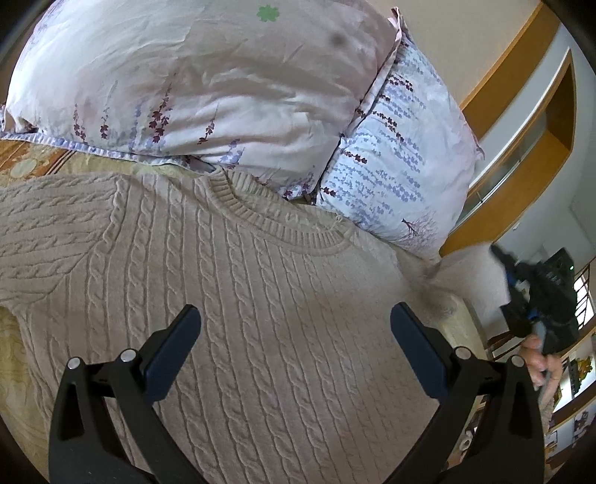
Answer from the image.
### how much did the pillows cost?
Can't tell the price of the pillows from a photo.

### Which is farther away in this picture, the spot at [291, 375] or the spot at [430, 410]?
It would be the spot at [430, 410].

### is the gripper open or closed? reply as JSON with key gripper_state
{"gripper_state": "open"}

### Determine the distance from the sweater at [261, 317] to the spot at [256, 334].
Best guess: 1.7 centimetres.

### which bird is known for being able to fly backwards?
the hummingbird

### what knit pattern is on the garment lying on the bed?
vertical cable knit

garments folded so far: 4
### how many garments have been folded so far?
4 garments have been folded so far.

